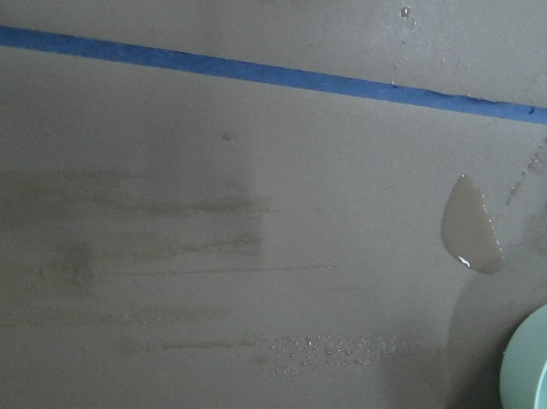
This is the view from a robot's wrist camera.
estimated depth of pixel x=383, y=337 ... 25 cm.
spatial distance pixel x=199, y=166 to pixel x=48, y=356 ... 12 cm.
pixel x=484, y=170 / pixel x=81, y=227 distance ... 22 cm.
distance camera to pixel x=48, y=356 ... 22 cm.
sensor-to-pixel x=484, y=170 distance ... 26 cm.
nearer of pixel x=81, y=227 and pixel x=505, y=157 ... Pixel x=81, y=227.
distance from pixel x=383, y=337 to pixel x=505, y=157 ... 13 cm.
